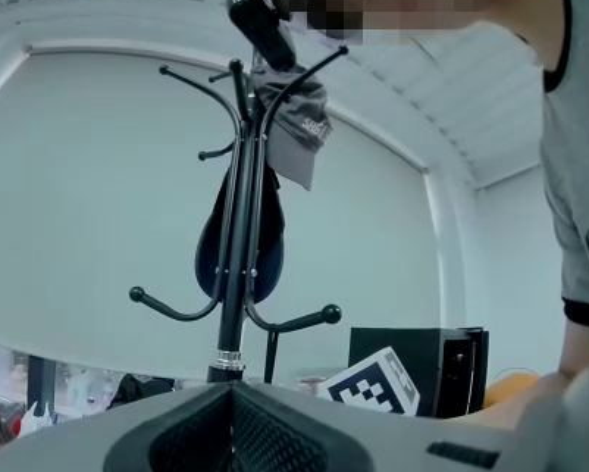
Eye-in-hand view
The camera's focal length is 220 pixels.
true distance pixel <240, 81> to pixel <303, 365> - 109.7 centimetres
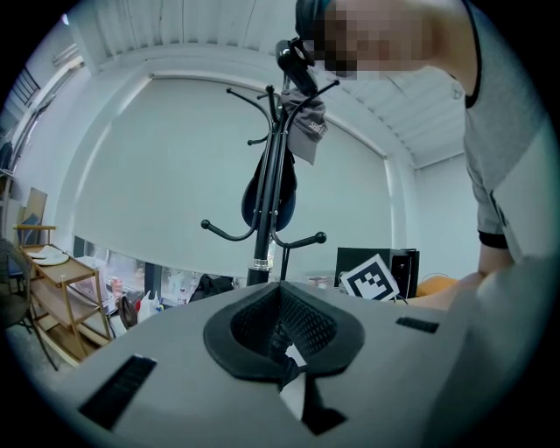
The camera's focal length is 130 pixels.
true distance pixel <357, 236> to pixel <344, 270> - 71.0 centimetres
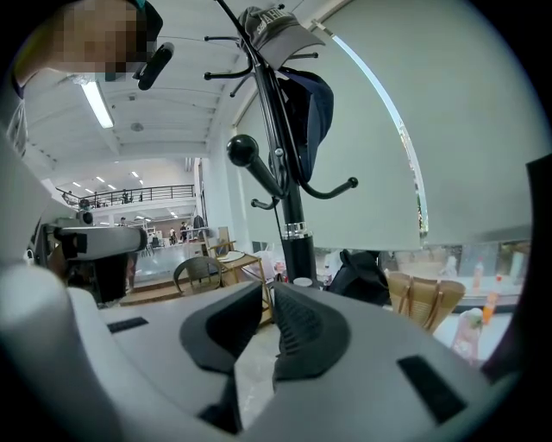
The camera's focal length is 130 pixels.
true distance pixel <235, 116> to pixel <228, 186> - 109.5 centimetres
